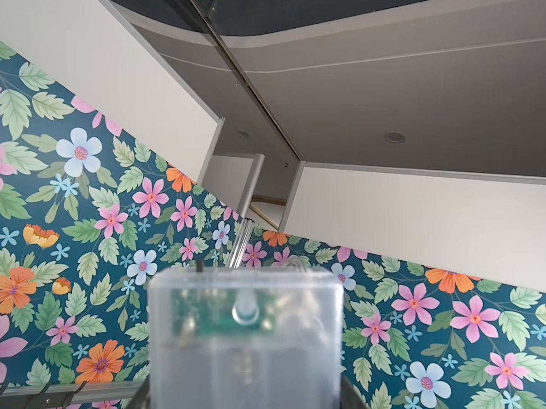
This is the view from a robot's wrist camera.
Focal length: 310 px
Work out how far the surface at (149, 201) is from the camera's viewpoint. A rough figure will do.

~735 mm.

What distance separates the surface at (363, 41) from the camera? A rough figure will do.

~1565 mm.

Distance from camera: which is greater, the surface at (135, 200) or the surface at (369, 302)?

The surface at (369, 302).

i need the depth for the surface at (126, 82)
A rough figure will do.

~757 mm.

